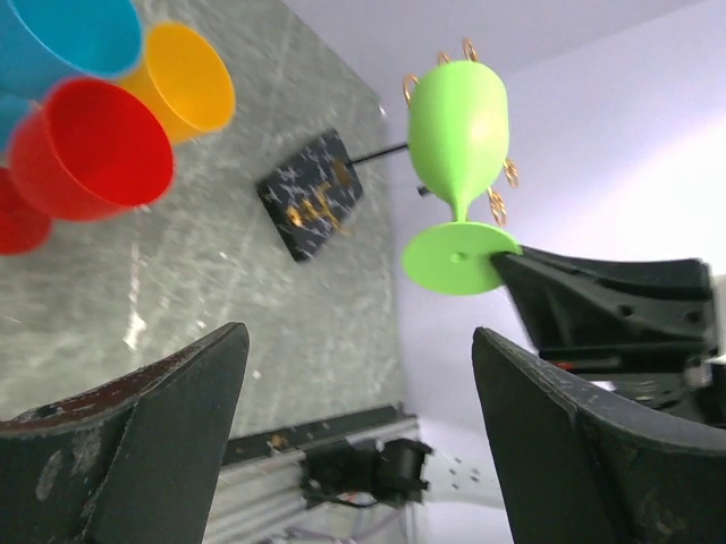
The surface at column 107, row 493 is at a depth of 7cm.
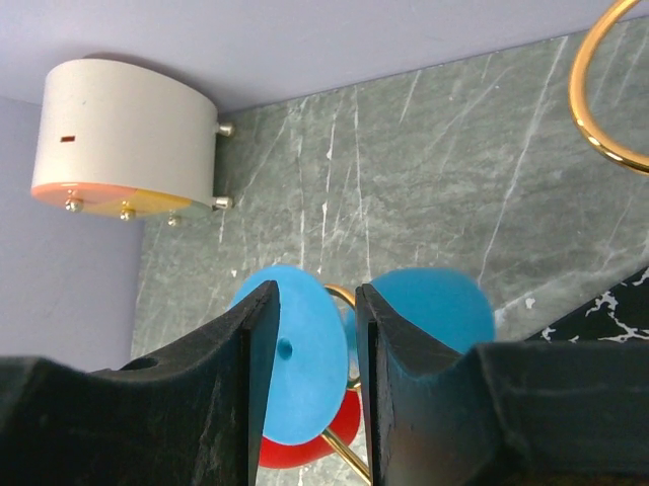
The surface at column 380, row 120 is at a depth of 49cm.
